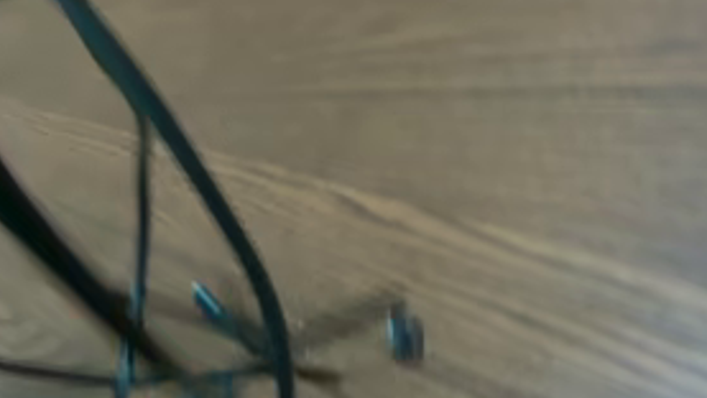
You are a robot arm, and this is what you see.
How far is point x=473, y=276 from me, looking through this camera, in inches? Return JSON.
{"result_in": 16.6}
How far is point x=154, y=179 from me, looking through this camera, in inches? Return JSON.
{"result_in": 23.0}
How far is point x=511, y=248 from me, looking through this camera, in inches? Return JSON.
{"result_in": 16.5}
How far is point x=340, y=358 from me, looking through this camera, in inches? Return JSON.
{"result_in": 17.1}
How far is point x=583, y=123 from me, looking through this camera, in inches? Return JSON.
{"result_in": 17.2}
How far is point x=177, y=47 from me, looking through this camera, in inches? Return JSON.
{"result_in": 25.9}
